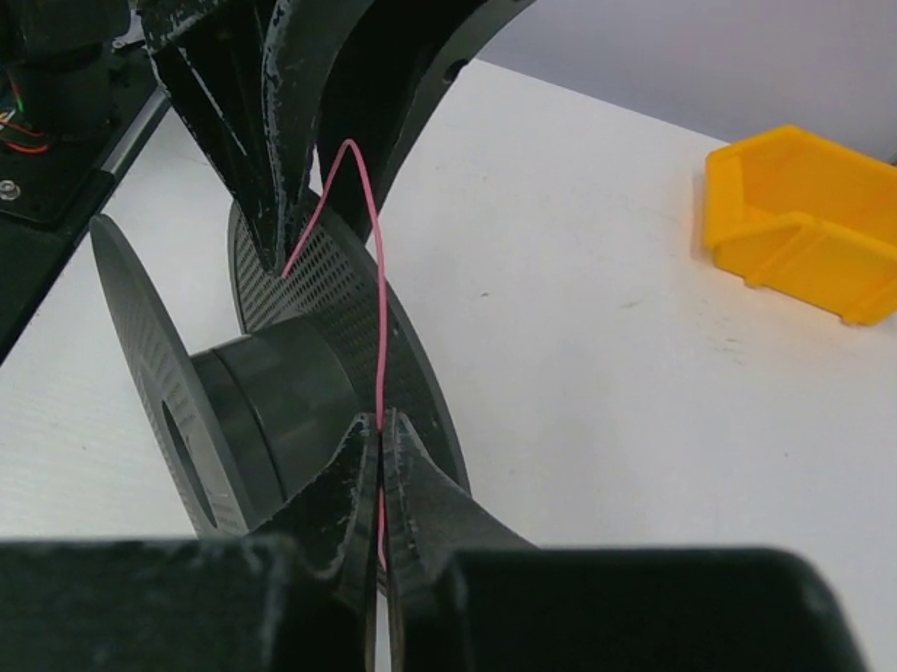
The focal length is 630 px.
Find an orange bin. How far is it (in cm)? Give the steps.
Pixel: (842, 197)
Opposite edges: (805, 300), (863, 156)
Span in pixels = √((863 - 805)² + (300 - 156)²) = 155 px
Real span ≈ 13.2 cm
Depth = focal length × real span / span in pixels = 630 × 13.2 / 155 = 53.7 cm
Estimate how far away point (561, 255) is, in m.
0.498
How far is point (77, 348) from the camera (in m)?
0.372
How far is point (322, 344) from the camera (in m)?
0.238
